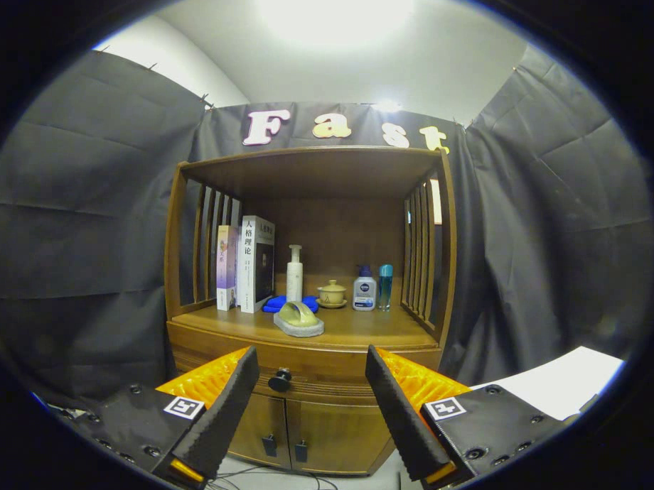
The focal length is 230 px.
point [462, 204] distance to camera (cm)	118.5
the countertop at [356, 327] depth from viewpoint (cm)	44.3
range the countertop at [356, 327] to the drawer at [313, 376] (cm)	15.0
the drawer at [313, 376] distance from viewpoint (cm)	33.2
